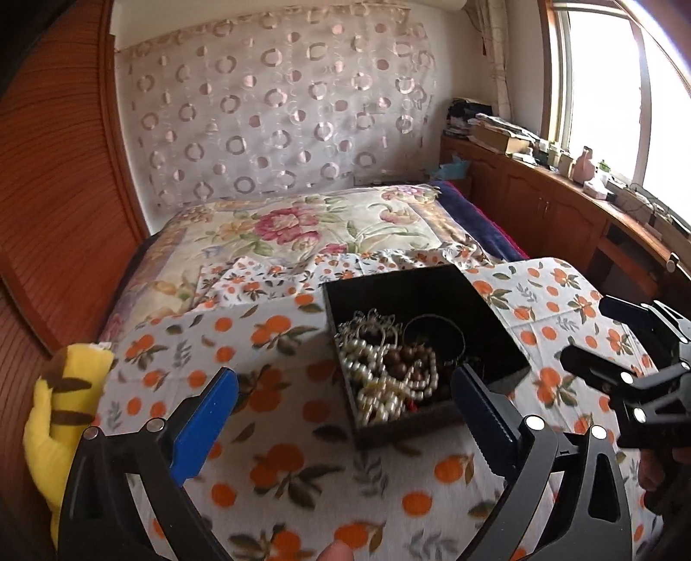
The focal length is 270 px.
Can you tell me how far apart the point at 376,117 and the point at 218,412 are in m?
2.09

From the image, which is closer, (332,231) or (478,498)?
(478,498)

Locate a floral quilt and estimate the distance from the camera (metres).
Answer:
(302, 228), 0.992 metres

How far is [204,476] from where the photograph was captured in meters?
0.14

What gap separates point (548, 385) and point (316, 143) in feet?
6.49

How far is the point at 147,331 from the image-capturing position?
0.26 metres

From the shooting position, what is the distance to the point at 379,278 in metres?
0.23

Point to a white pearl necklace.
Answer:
[371,375]

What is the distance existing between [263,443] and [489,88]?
2.42 metres

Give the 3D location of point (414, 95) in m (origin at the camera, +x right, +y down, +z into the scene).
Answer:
(0.525, -1.505, 1.551)

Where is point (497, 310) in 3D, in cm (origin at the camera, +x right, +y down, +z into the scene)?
(17.3, 1.9, 26.6)

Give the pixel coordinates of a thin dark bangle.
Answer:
(436, 321)

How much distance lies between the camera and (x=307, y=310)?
0.919ft

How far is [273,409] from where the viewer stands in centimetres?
19.5

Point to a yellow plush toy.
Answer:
(64,414)

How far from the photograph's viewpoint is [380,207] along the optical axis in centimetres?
110.8

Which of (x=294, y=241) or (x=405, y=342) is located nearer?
(x=405, y=342)

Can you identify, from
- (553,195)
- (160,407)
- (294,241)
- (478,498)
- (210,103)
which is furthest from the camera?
(210,103)

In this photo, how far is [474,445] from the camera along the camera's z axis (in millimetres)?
161

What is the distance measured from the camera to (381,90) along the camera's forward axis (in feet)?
4.95

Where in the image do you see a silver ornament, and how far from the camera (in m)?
[366,319], 0.243 m

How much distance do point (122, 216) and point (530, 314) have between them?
1322mm

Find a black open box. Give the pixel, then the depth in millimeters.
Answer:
[401,434], 156 millimeters
